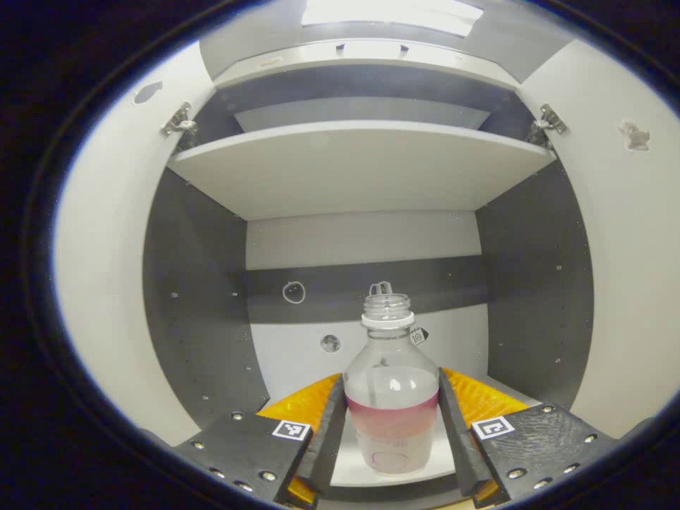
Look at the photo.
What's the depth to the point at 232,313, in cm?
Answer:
36.2 centimeters
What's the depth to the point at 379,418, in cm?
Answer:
10.0 centimeters
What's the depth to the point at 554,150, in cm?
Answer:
17.0 centimeters
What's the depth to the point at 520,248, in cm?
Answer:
29.3 centimeters
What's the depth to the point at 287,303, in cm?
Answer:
42.2 centimeters
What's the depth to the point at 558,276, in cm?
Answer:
20.3 centimeters
